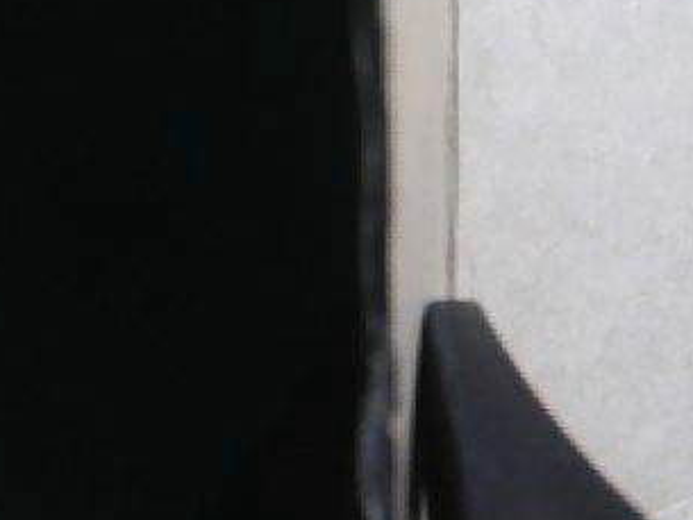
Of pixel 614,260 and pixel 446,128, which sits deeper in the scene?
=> Looks like pixel 614,260.
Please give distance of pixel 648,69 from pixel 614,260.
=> Roughly 3.1 cm in a straight line.
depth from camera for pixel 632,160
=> 17.4 cm from the camera.
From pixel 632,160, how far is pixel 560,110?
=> My estimate is 1.9 cm.
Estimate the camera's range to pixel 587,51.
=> Estimated at 16.1 cm.
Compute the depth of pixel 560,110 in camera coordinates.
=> Close to 16.3 cm.
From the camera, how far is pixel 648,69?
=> 16.9 cm.
